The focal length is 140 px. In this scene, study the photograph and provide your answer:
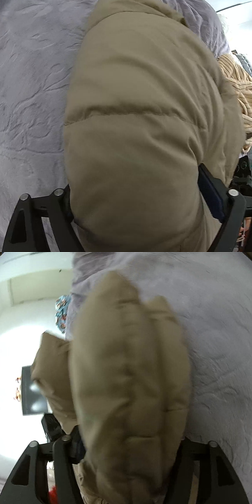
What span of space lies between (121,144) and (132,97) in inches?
0.98

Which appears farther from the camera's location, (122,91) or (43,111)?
(43,111)

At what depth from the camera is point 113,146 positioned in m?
0.066

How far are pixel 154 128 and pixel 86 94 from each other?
0.145ft

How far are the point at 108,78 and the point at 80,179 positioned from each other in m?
0.059

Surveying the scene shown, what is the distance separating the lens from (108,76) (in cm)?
7.5

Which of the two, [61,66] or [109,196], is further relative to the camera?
[61,66]

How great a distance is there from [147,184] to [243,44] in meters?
2.086

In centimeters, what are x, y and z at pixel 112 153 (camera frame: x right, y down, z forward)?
(-0.7, 1.3, 6.5)

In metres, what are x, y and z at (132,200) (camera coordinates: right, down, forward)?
(0.002, 0.038, 0.061)

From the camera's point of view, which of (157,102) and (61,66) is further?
(61,66)

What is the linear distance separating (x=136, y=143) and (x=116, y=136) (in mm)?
11

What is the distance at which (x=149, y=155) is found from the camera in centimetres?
6.5

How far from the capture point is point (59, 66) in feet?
0.410

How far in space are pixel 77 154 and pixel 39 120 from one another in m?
0.066

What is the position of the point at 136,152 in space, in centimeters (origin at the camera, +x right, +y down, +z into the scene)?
(0.5, 1.3, 6.5)

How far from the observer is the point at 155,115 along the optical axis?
0.234 ft

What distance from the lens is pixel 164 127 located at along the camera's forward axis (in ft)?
0.230

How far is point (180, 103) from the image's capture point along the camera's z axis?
0.078 metres

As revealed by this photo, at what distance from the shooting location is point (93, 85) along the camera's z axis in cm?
7.7

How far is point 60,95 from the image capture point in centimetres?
12.3
